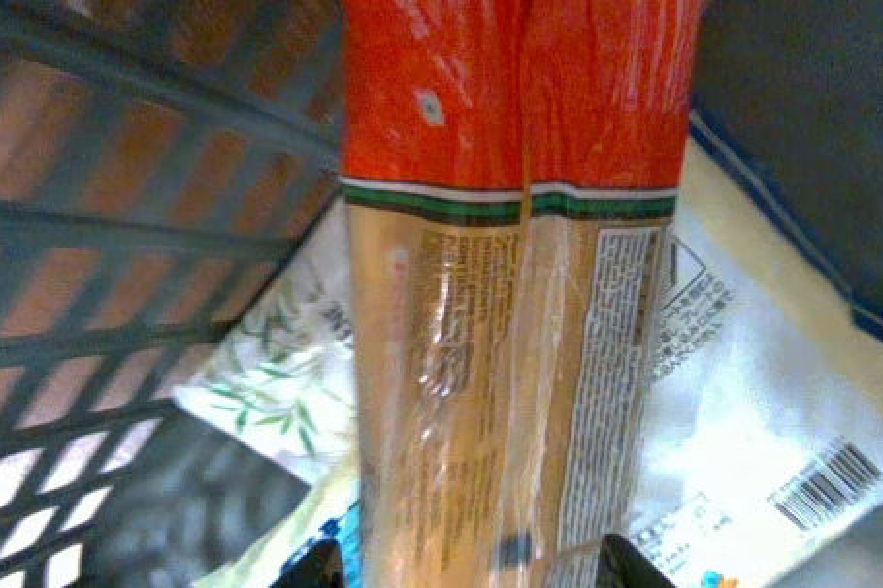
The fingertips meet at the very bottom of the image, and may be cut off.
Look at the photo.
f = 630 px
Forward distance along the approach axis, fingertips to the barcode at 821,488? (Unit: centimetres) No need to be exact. Approximately 7 centimetres.
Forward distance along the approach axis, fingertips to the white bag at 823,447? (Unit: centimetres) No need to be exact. Approximately 7 centimetres.
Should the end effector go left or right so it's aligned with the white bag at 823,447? Right.
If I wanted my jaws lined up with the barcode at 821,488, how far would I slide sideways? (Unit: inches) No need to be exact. Should be 4 inches right.
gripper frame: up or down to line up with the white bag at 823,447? You'd move down.
